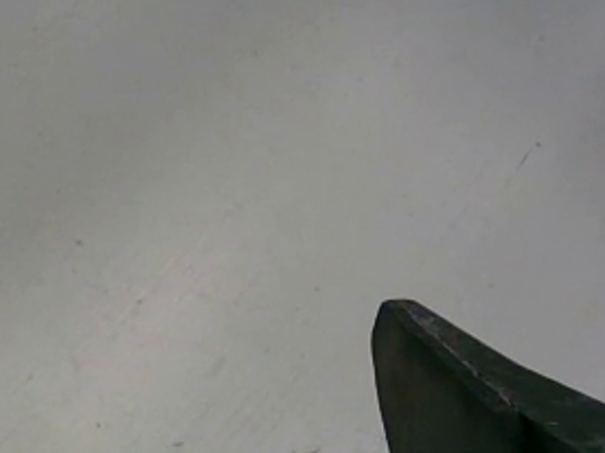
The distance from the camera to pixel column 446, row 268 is 42.7 centimetres.
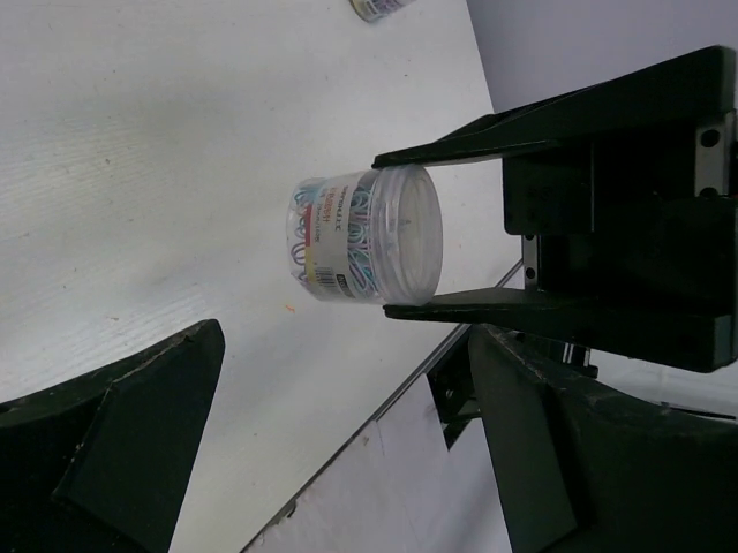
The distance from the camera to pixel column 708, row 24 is 52.9 centimetres.
